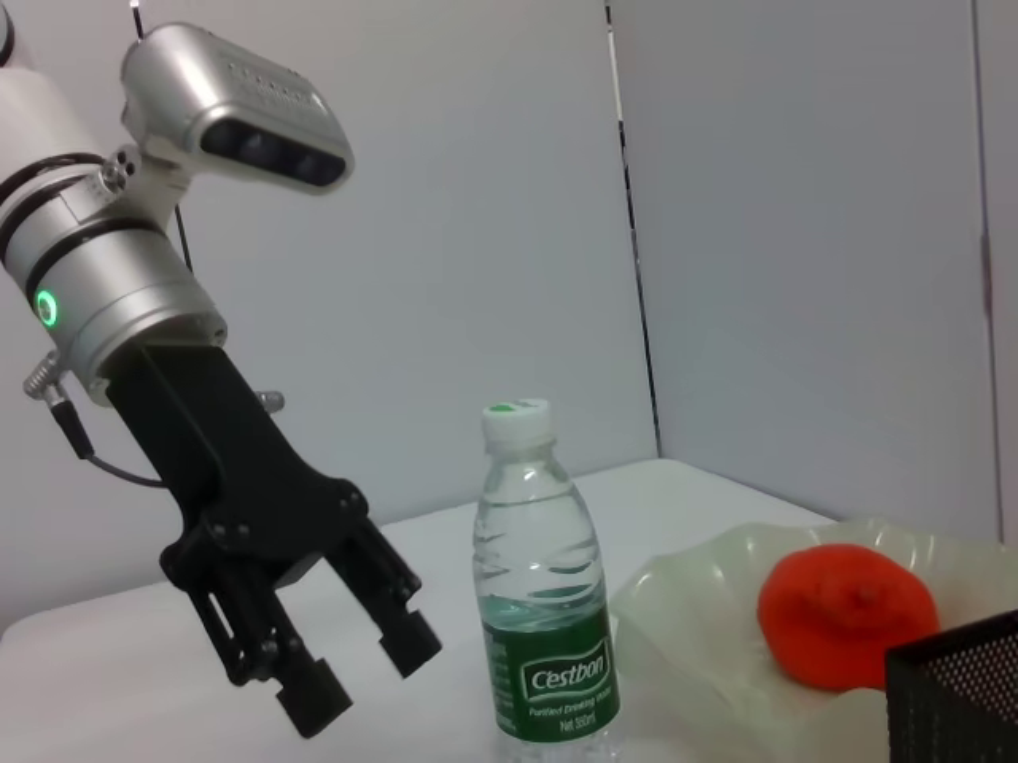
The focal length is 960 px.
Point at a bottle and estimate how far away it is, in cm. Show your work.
Position in the image: (540, 588)
Edges: (476, 594), (604, 575)
Apparent size = √((604 − 476)² + (594 − 575)²) = 129 px
Actual size ≈ 5.9 cm
Depth = focal length × actual size ÷ apparent size = 960 × 5.9 ÷ 129 = 43.9 cm
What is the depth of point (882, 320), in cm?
65.2
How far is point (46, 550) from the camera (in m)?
0.801
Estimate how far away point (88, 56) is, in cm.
75.7
